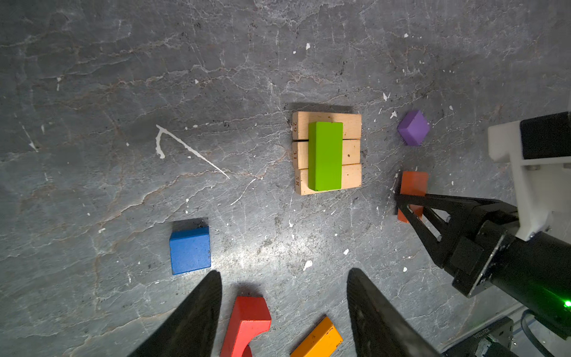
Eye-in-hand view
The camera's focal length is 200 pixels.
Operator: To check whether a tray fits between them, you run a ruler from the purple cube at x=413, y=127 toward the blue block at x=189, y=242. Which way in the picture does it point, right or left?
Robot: left
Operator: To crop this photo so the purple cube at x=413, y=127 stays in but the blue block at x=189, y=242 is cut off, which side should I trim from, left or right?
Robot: left
